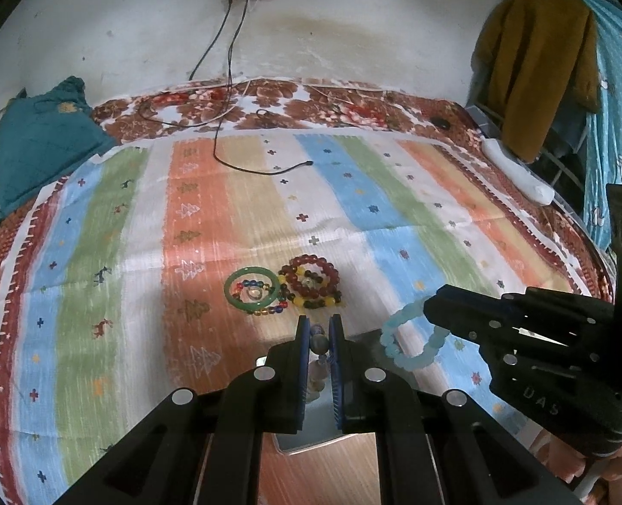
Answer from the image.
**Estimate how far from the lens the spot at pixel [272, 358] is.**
Roughly 9.2cm

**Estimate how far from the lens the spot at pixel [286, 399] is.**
Roughly 7.2cm

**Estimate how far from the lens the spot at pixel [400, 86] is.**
Roughly 99.1cm

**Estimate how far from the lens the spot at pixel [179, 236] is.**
Roughly 37.7cm

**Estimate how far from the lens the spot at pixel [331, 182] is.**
Roughly 53.8cm

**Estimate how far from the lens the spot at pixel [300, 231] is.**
Roughly 42.8cm

